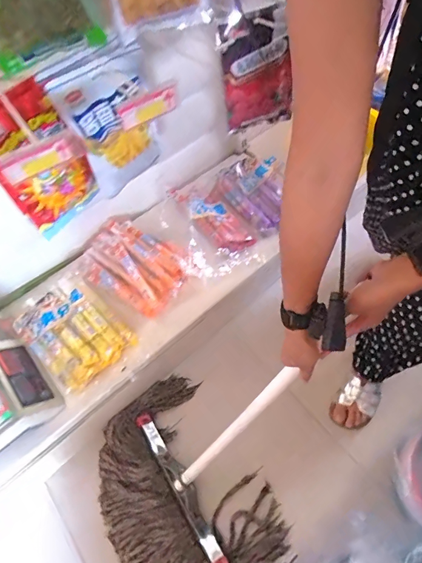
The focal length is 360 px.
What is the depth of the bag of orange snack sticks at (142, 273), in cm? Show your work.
Endpoints: (90, 239), (177, 293)
Actual size ≈ 27.5 cm
Size in the image = sqrt((177 - 90)^2 + (293 - 239)^2) = 102 px
Depth = focal length * actual size / size in the image = 360 * 27.5 / 102 = 97.1 cm
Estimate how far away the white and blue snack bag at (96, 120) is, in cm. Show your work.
Endpoints: (53, 56), (119, 191)
Actual size ≈ 30.3 cm
Size in the image = sqrt((119 - 53)^2 + (191 - 56)^2) = 150 px
Depth = focal length * actual size / size in the image = 360 * 30.3 / 150 = 72.7 cm
